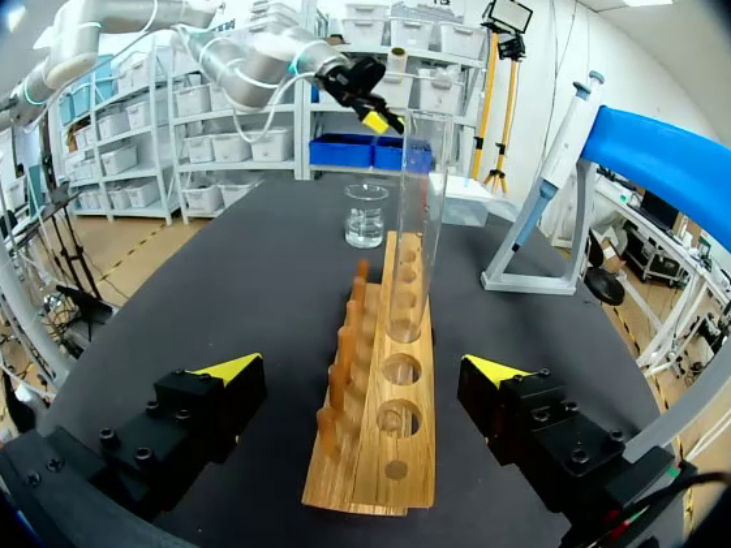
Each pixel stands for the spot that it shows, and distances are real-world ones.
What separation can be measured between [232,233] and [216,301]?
0.592 ft

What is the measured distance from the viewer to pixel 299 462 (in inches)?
6.38

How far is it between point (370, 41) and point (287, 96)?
70.9 cm

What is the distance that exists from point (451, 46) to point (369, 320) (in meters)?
1.82

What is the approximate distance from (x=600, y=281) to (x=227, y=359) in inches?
63.86

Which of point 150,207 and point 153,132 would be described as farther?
point 150,207

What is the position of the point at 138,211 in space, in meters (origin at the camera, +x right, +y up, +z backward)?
(-2.351, 0.617, -2.078)

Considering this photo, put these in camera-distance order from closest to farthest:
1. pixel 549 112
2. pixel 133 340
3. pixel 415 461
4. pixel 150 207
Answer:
1. pixel 415 461
2. pixel 133 340
3. pixel 549 112
4. pixel 150 207

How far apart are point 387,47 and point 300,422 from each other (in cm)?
184.8

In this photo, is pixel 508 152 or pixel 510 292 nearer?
pixel 510 292

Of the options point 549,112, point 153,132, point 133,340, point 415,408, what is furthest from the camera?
point 549,112

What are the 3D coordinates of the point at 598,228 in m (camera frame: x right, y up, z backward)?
(2.510, 0.454, -2.136)

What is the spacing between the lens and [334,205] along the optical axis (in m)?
0.56

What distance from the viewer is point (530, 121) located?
180.5cm

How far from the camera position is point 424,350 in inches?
6.05

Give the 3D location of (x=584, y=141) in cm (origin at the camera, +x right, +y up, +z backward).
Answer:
(22.3, 13.1, -18.8)

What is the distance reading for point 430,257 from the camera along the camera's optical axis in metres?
0.13

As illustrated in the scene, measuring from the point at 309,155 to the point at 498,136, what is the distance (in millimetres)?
1551

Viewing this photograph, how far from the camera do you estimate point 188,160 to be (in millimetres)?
1976

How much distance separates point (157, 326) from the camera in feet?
0.82

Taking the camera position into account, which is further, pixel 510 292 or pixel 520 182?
pixel 520 182

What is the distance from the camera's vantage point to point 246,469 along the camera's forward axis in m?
0.15

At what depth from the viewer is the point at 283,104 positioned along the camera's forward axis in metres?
1.52
